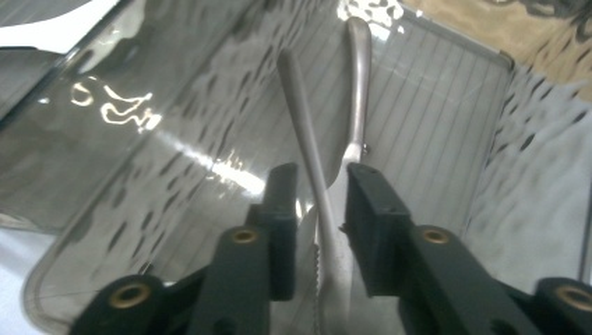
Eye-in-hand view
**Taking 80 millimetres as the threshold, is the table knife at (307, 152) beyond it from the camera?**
Yes.

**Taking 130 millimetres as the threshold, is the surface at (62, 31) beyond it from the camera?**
Yes.

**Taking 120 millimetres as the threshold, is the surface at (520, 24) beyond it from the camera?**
Yes.

